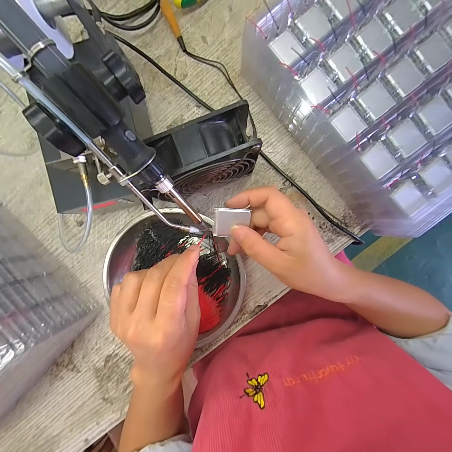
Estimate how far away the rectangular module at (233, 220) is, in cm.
19.2
